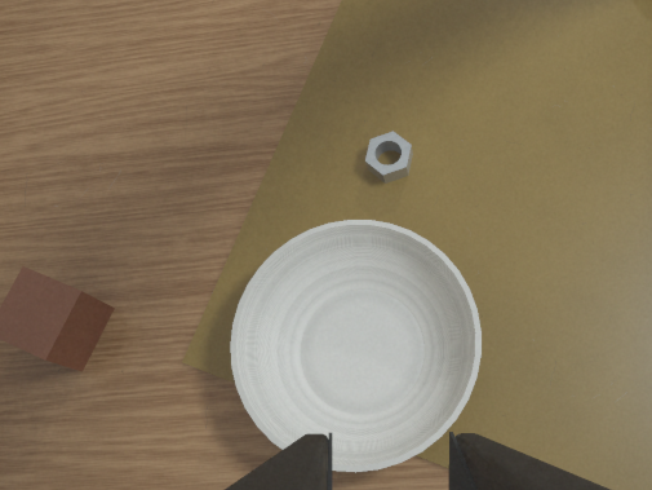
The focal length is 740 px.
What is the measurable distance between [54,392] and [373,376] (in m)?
0.196

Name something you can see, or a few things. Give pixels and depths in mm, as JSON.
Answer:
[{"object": "nut", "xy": [384, 146], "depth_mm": 454}, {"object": "bowl", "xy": [356, 343], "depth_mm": 422}, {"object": "block", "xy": [50, 319], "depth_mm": 422}]

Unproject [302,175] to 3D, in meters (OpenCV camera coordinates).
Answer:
(-0.015, -0.044, 0.466)

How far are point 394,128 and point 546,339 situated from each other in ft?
0.522

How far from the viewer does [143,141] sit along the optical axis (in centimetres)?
49.8

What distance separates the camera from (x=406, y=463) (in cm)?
40.3

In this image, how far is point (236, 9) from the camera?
0.519 meters

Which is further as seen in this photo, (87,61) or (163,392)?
(87,61)

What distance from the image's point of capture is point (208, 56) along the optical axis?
51.1 cm

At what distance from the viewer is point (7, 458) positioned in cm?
44.5

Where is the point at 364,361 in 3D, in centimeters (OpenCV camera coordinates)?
(2.2, 6.6, 41.8)

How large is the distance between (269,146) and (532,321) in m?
0.198

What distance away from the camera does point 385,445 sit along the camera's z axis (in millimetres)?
385

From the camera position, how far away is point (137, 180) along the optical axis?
0.490m

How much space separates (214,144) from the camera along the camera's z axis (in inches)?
19.20

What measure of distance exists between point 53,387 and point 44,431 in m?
0.026
